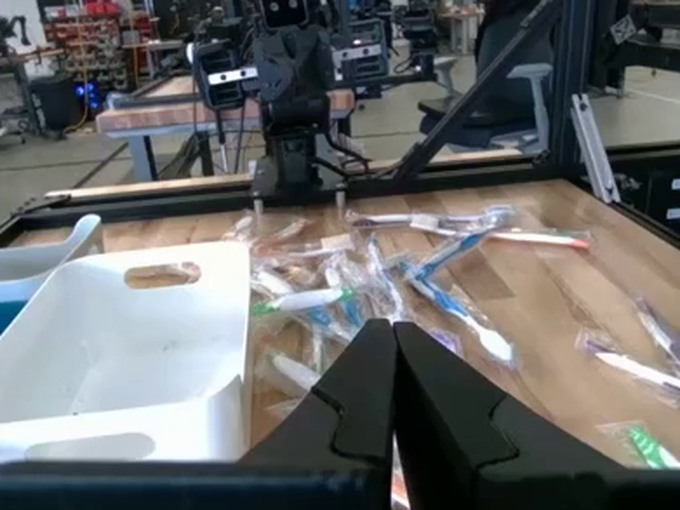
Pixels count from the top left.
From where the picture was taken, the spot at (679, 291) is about 461 mm away.
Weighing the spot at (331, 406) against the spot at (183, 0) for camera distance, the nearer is the spot at (331, 406).
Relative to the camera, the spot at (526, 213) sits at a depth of 655 mm.
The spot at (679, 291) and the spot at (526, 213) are 218 mm apart.
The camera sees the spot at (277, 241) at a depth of 636 mm.
